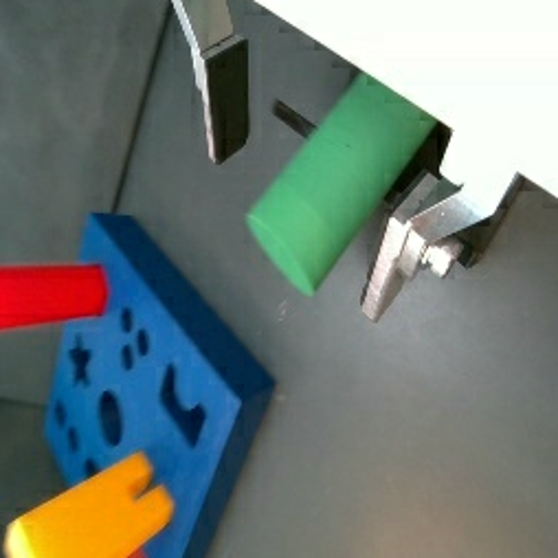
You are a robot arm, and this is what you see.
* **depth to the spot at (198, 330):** 11.4 in
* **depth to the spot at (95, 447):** 14.0 in
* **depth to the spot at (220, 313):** 12.7 in
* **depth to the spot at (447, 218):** 3.8 in
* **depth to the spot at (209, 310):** 12.7 in
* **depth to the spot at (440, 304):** 8.8 in
